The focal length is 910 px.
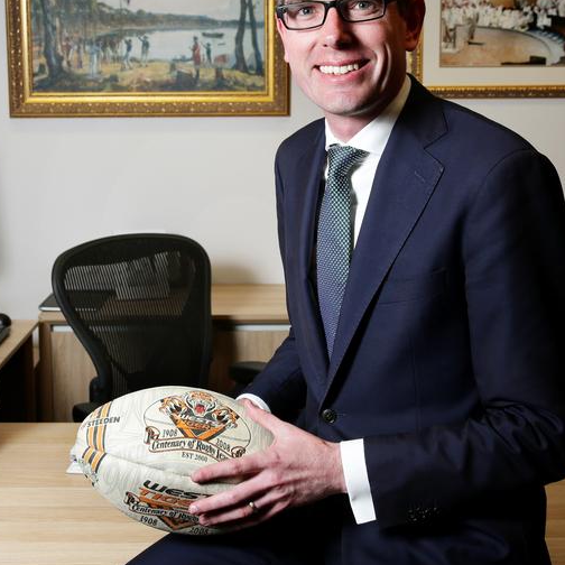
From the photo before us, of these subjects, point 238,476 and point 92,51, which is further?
point 92,51

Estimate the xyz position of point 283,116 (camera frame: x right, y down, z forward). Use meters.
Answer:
(0.00, -0.62, 3.35)

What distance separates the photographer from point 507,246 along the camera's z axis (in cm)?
122

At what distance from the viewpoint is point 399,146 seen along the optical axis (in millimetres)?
1384

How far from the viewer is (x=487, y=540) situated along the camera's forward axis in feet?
4.29

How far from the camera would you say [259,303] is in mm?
3155

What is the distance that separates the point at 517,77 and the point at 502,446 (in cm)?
239

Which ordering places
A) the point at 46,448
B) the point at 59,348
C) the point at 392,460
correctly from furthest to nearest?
the point at 59,348, the point at 46,448, the point at 392,460

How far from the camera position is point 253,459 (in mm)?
1303

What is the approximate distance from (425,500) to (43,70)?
2529mm

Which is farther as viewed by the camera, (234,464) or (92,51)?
(92,51)

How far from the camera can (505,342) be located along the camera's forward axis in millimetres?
1231

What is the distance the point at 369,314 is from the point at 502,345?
205mm

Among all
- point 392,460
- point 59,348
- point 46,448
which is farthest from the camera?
point 59,348

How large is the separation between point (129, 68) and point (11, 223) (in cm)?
74

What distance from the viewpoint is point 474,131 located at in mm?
1317

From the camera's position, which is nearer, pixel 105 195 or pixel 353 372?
pixel 353 372

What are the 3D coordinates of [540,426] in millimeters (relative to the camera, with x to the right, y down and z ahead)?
(347, 193, 1239)

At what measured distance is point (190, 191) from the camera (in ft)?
11.2

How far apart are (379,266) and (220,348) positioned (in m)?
1.79

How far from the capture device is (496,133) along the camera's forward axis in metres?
1.29

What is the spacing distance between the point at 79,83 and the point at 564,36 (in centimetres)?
179

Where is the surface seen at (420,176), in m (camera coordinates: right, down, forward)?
(0.20, -0.15, 1.33)
